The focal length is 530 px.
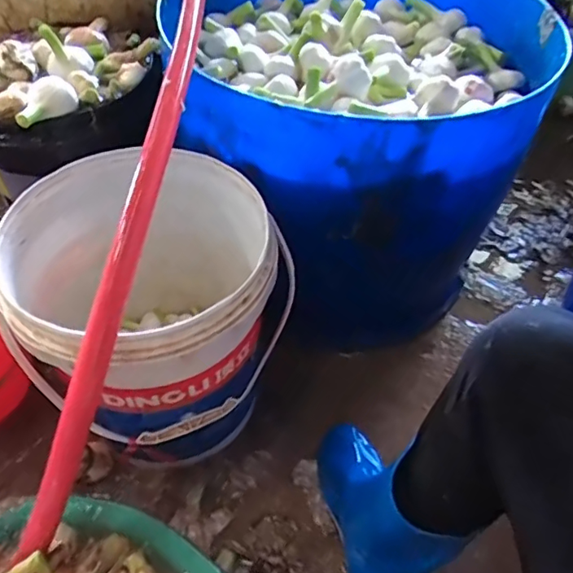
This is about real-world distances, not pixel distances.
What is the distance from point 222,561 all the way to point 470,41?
84.7 cm

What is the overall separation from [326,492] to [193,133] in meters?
0.522

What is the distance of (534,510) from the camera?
1.452ft

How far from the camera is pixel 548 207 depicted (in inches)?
46.92

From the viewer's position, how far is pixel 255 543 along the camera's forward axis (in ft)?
2.308

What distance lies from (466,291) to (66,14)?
0.871 metres

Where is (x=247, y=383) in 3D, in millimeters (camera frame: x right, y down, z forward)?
(-49, 121, 667)

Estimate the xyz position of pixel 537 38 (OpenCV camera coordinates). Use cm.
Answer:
(35.6, -35.2, 75.1)

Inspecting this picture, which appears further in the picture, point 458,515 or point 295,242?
point 295,242

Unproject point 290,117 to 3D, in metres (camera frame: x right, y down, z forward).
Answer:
(0.004, -0.185, 0.574)

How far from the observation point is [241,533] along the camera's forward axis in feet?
2.332

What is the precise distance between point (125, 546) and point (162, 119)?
43.5 centimetres

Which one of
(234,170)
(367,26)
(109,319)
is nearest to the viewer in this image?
(109,319)

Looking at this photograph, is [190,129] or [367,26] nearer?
[190,129]

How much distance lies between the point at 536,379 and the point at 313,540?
447mm

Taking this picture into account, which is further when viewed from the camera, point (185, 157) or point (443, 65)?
point (443, 65)

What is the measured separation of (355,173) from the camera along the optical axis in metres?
0.618

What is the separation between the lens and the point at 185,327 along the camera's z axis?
50.9 centimetres

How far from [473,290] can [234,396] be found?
584mm

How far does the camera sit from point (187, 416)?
641 millimetres

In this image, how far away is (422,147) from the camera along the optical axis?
0.585 m

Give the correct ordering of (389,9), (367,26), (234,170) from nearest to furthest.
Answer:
(234,170)
(367,26)
(389,9)

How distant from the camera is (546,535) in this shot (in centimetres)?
44.4
